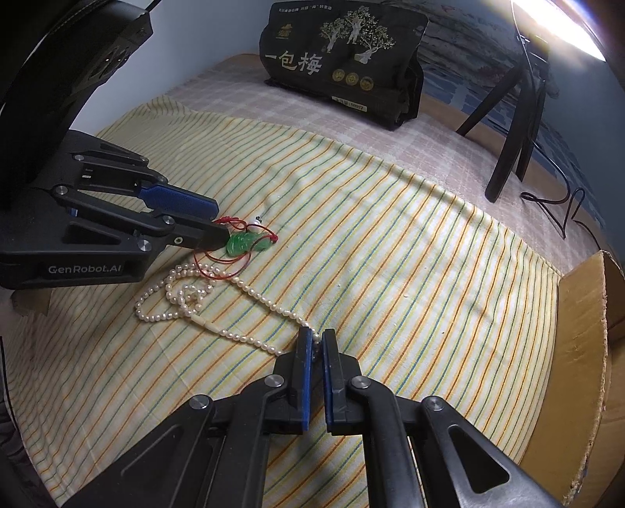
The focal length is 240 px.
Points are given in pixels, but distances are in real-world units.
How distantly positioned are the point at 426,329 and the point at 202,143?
248mm

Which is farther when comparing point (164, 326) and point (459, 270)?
point (459, 270)

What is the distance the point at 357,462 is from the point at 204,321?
110 mm

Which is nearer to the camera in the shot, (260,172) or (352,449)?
(352,449)

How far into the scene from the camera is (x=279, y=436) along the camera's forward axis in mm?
96

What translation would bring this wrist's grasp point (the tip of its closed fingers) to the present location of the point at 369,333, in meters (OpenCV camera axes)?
(0.028, -0.004, -0.007)

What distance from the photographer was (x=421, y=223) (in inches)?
6.12

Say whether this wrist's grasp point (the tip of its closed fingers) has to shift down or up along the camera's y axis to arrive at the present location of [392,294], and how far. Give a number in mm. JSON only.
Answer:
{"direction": "up", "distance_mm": 23}

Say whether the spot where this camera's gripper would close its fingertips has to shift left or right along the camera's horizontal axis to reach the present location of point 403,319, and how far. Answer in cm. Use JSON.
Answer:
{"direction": "right", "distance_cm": 4.9}

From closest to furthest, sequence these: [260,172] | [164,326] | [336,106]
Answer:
[164,326] → [260,172] → [336,106]

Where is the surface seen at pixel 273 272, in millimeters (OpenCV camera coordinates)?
(-24, 1, 137)

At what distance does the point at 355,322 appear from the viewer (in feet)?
0.409

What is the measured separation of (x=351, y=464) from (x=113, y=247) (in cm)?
14.3

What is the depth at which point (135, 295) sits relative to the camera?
127mm

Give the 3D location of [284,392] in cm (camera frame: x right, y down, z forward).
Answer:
(-1.0, 4.2, 7.6)

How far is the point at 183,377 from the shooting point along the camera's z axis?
10.7 cm

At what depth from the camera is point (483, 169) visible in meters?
0.207

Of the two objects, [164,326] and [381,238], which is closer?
[164,326]

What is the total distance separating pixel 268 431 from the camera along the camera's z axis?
0.205 ft

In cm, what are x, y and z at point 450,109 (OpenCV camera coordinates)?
(22.6, -26.9, 28.3)

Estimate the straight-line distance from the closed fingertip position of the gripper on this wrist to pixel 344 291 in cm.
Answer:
3.0

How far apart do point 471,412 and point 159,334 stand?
0.187 meters

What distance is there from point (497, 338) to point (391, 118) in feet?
0.766

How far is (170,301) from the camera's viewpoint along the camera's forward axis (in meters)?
0.127

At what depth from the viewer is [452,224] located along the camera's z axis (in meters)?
0.157

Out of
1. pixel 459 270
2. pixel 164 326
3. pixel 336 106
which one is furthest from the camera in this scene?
pixel 336 106

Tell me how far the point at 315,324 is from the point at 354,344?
0.075 feet
